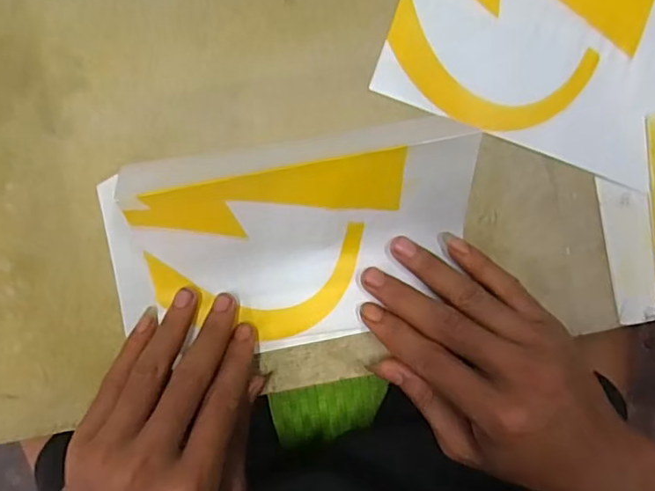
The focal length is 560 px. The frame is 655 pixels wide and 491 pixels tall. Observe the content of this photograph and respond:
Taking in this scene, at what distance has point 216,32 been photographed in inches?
12.39

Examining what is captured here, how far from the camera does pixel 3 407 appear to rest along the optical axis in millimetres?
299

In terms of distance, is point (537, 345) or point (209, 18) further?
point (209, 18)

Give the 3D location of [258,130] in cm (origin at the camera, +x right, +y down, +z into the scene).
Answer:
(-3.9, -6.4, 31.5)

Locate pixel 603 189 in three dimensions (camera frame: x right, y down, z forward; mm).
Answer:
(159, -32, 339)

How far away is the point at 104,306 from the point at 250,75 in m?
0.153

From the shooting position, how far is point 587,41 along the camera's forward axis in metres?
0.330

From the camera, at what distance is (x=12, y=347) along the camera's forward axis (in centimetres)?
30.0

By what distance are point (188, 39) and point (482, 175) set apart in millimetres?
183

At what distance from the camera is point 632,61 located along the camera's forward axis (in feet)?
1.100

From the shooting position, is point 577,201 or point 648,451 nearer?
point 648,451

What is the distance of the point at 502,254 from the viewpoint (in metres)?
0.329

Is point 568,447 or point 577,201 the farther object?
point 577,201

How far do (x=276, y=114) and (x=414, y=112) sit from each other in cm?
7.7

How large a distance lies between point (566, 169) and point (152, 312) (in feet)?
0.807

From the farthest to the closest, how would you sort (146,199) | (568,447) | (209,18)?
(209,18) → (568,447) → (146,199)

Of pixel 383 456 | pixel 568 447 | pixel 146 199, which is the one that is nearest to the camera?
pixel 146 199

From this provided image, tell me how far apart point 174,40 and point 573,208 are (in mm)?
246

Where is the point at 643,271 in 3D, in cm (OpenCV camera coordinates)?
(18.3, 1.5, 34.2)

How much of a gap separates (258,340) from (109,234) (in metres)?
0.102

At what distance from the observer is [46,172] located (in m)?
0.304

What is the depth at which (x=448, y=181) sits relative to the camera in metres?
0.291

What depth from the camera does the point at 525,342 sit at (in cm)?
28.4
